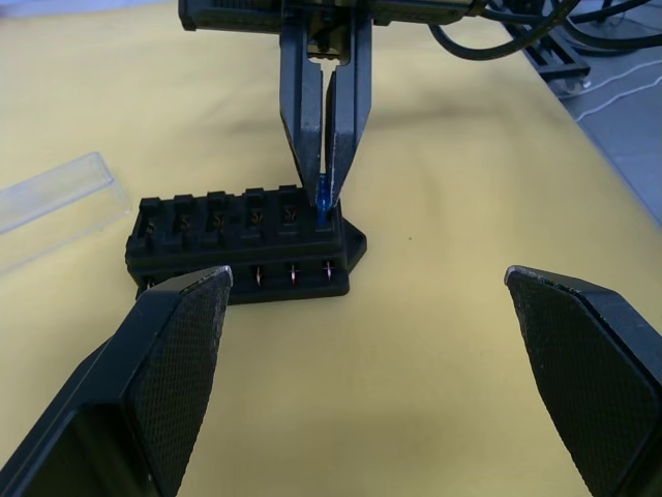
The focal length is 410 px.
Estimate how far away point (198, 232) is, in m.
0.164
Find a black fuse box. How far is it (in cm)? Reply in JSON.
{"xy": [283, 254], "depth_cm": 15.8}
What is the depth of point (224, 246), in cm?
15.8
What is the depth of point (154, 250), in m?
0.162
